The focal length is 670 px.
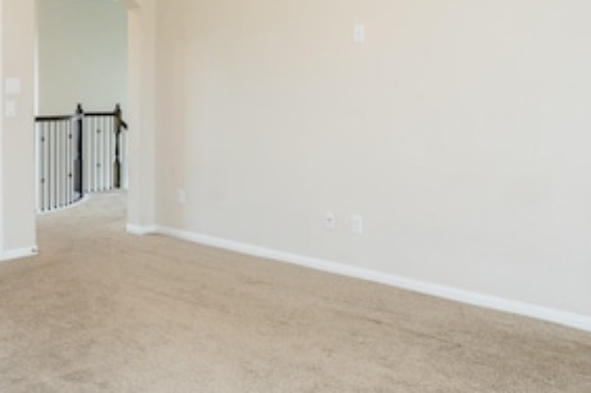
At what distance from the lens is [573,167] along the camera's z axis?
419 centimetres

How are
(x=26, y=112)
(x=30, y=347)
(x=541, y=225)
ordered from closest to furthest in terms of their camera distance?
(x=30, y=347), (x=541, y=225), (x=26, y=112)

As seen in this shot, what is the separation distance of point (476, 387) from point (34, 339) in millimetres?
2302

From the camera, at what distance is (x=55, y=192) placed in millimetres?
8475

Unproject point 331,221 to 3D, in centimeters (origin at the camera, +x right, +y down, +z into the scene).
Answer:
(25, 17, 530)

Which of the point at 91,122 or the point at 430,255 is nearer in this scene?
the point at 430,255

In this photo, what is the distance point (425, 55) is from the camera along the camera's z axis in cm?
464

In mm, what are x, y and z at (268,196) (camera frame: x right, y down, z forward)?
(-247, -14, 5669)

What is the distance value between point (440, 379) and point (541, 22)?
2191 millimetres

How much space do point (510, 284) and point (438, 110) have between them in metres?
1.19

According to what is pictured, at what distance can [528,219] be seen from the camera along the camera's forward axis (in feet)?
14.4

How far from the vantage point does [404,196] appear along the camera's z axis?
4.89 m

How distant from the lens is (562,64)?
4.13m

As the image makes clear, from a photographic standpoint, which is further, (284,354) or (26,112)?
(26,112)

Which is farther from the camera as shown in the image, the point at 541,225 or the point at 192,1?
the point at 192,1

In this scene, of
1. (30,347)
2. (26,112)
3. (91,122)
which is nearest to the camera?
(30,347)

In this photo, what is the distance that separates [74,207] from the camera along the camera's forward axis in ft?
26.2

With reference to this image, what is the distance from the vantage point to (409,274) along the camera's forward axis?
4.95 metres

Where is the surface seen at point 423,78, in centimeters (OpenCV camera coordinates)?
(86, -82, 467)

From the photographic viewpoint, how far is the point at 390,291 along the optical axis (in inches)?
192

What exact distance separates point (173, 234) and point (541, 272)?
3318mm

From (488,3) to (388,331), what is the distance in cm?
213

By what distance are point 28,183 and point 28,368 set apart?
2.51 metres
